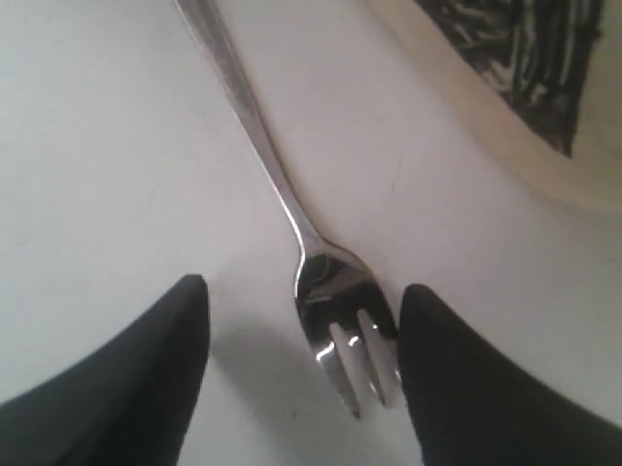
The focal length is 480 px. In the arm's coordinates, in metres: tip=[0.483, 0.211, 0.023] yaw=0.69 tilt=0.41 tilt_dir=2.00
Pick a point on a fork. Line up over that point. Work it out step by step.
Fork: pixel (335, 286)
Where the gripper would land: (301, 330)
Gap right in the picture ≈ 0.010 m
Gap up in the picture ≈ 0.012 m
Picture right, in the arm's axes = (cos(yaw), sin(yaw)) = (cos(0.69), sin(0.69)) = (0.771, 0.637)
Picture up, in the arm's axes = (-sin(yaw), cos(yaw)) = (-0.637, 0.771)
Move = gap right * picture right + gap up * picture up = 0.010 * (0.771, 0.637) + 0.012 * (-0.637, 0.771) = (0.000, 0.016) m
New position = tip + move = (0.483, 0.211) + (0.000, 0.016) = (0.483, 0.227) m
Length of the move = sqrt(0.000^2 + 0.016^2) = 0.016 m
Lined up to begin with (within 0.02 m)? 0.016 < 0.02, so yes
